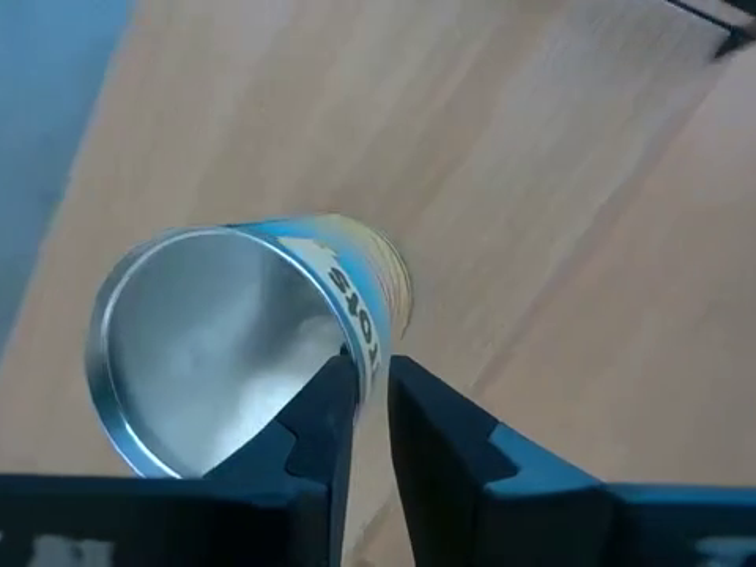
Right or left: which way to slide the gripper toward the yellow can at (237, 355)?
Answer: From what I can see, left.
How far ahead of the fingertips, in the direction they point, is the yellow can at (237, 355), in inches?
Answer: Close to 0.8 in.
